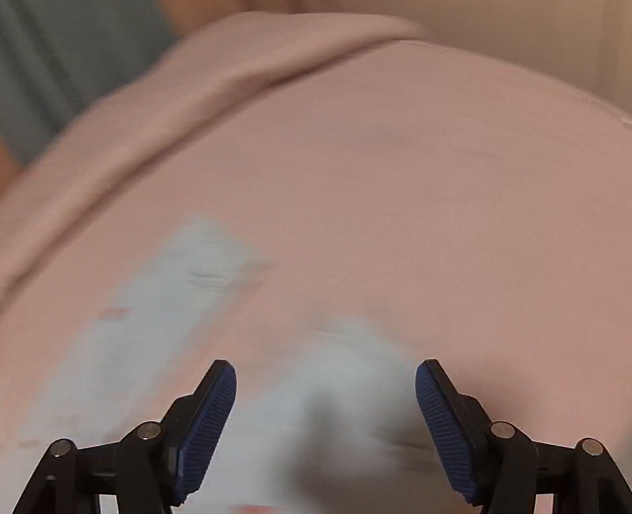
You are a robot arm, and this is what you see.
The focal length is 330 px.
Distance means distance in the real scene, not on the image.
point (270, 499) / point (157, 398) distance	14 cm.
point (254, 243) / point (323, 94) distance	29 cm.
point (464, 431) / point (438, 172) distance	29 cm.
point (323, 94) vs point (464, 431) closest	Point (464, 431).
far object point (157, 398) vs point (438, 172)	Point (438, 172).
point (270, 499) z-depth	18 cm.
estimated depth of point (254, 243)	32 cm.
